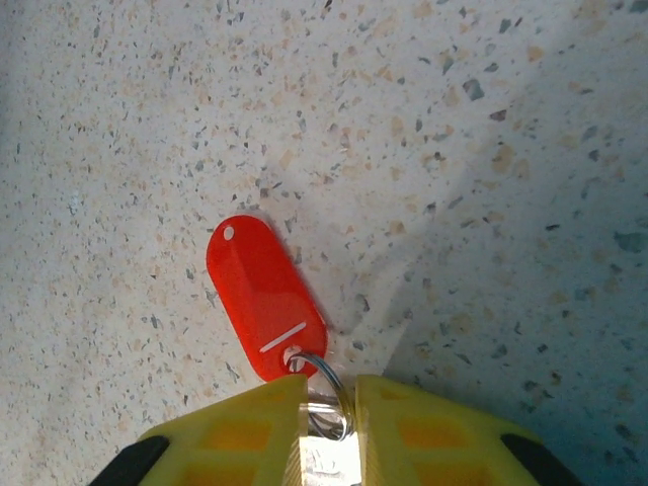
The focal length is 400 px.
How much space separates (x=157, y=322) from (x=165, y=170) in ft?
0.174

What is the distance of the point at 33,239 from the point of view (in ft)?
0.635

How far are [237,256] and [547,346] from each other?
7.6 centimetres

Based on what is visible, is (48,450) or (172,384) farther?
(48,450)

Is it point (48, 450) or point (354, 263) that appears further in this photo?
point (48, 450)

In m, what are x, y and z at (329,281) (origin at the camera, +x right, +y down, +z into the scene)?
(0.001, 0.009, 0.100)

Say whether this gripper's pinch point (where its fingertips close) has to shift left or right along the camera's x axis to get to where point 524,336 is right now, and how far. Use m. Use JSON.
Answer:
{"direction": "right", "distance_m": 0.037}

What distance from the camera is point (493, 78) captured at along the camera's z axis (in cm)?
7.7

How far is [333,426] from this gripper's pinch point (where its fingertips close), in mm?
13

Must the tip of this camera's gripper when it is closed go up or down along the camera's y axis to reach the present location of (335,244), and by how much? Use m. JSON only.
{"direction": "up", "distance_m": 0.035}

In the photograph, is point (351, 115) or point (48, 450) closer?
point (351, 115)

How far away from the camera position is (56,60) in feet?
0.579

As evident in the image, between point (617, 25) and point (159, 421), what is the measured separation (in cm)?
16.5

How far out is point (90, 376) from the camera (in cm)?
16.6

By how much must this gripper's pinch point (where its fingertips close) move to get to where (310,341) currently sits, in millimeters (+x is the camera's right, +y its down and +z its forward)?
(-5, -11, 7)

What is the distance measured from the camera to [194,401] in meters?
0.129

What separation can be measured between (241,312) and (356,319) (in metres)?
0.032

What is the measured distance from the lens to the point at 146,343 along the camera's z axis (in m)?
0.143

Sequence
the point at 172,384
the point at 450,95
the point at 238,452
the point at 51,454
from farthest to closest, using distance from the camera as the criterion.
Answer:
the point at 51,454 > the point at 172,384 > the point at 450,95 > the point at 238,452

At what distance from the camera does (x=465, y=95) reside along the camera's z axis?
0.264ft

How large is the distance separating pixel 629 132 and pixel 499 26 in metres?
0.031

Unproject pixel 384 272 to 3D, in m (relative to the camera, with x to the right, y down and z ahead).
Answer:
(0.014, 0.006, 0.091)

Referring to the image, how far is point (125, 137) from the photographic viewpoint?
148 mm

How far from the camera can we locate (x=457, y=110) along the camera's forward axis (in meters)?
0.082

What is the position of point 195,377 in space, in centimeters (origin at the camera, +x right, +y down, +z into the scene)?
(-4.2, 4.2, 12.8)

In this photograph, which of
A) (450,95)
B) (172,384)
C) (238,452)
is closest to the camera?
(238,452)

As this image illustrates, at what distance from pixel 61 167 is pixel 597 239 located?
201 mm
